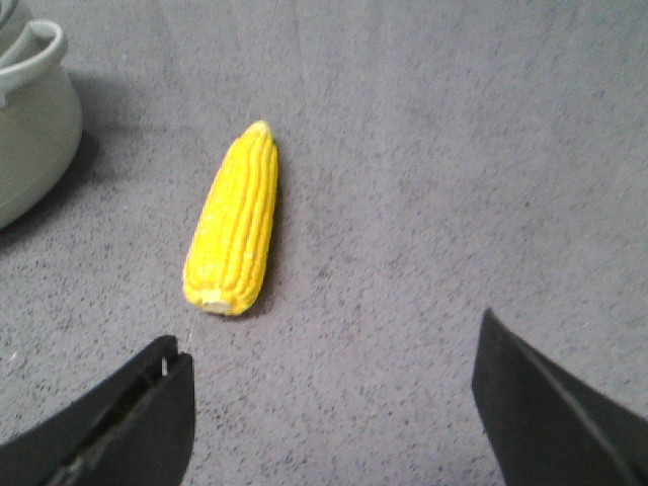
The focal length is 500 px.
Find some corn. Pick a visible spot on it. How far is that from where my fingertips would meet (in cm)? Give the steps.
Where the fingertips would meet: pixel (333, 367), depth ≈ 11.7 cm
Corn: pixel (226, 260), depth ≈ 31.0 cm
Ahead = object depth - fingertip depth = 31.0 - 11.7 = 19.3 cm
Right of the fingertips ≈ -6.2 cm
Down from the fingertips ≈ -1.4 cm
Straight-line distance = √(ahead² + right² + down²) = √(19.3² + (-6.2)² + (-1.4)²) = 20.3 cm
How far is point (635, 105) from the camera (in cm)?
46.6
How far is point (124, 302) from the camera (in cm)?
34.5
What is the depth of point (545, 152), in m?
0.429
